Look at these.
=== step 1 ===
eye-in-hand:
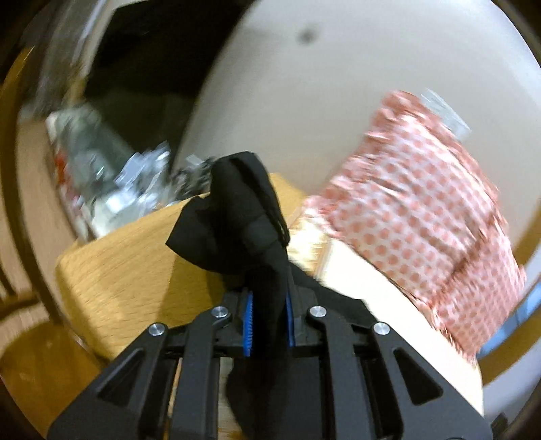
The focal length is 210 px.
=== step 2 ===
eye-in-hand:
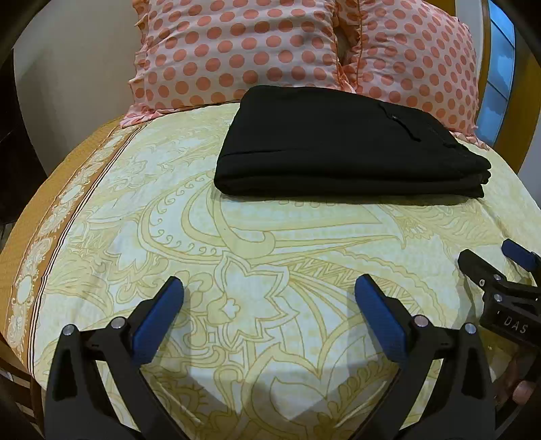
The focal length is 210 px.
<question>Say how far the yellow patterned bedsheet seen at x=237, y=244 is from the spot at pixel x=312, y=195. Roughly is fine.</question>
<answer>74 mm</answer>
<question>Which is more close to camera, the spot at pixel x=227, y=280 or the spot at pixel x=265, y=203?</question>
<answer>the spot at pixel x=227, y=280</answer>
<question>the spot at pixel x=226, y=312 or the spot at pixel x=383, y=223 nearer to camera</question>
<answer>the spot at pixel x=226, y=312</answer>
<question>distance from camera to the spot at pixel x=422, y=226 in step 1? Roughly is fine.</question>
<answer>425 mm</answer>
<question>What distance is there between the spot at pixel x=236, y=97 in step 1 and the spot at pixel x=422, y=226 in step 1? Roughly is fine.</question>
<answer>703 mm</answer>
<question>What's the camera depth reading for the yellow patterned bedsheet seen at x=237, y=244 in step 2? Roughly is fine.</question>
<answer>136 mm</answer>
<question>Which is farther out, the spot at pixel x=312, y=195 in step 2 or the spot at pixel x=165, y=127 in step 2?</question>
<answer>the spot at pixel x=165, y=127 in step 2</answer>
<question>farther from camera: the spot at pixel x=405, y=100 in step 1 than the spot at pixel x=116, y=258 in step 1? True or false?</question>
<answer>true</answer>
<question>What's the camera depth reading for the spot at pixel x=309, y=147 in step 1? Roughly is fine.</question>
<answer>601 mm</answer>
